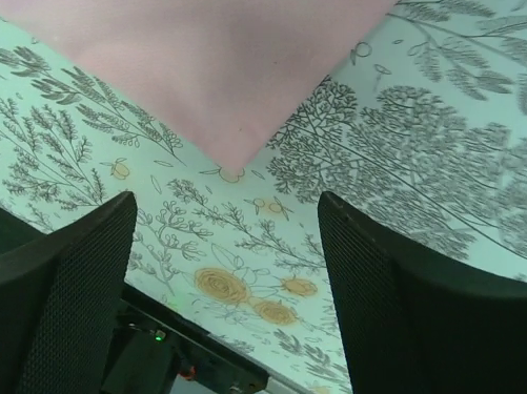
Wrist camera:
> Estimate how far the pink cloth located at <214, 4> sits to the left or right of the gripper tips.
Left: 5 millimetres
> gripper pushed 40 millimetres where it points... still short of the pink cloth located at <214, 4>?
Yes
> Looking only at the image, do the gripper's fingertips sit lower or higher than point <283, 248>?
Higher
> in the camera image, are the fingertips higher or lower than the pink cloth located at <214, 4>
Lower
